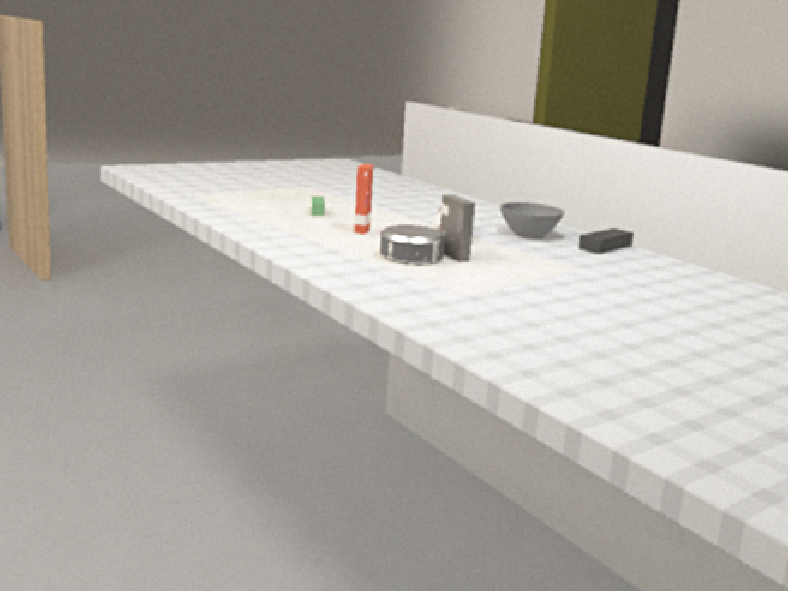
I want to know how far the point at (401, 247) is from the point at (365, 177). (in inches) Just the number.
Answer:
6.6
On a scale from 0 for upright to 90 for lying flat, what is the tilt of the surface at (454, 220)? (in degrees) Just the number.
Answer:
1
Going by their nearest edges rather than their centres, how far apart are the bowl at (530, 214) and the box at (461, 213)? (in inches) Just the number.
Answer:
5.2
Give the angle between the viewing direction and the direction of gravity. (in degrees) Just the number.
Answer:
72
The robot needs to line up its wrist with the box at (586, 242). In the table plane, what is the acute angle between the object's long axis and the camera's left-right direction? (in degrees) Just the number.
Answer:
44
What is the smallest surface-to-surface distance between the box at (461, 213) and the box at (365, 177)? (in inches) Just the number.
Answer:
4.9
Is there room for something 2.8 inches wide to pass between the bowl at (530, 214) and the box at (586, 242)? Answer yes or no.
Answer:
no
